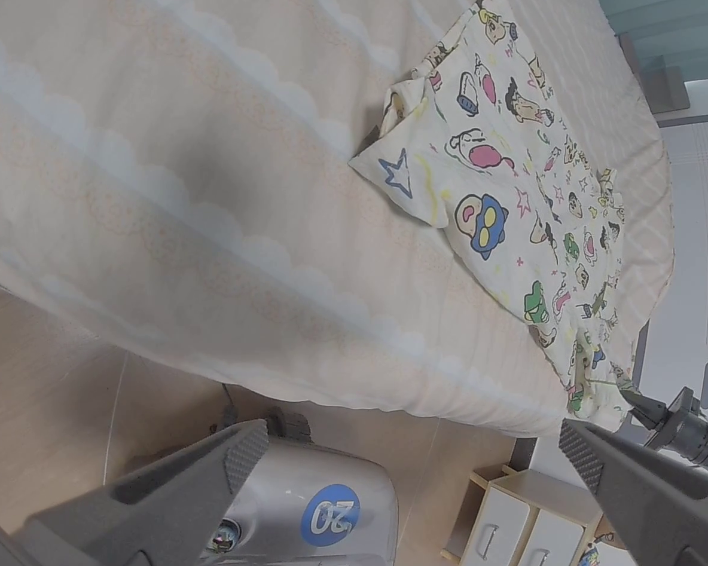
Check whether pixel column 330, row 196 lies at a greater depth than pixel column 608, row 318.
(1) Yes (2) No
2

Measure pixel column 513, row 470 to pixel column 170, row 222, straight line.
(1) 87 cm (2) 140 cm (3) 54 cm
2

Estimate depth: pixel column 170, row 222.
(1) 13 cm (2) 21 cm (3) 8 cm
1

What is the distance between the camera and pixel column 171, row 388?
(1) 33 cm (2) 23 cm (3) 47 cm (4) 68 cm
3

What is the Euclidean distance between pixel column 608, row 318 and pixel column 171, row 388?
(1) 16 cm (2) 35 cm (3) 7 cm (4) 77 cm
4

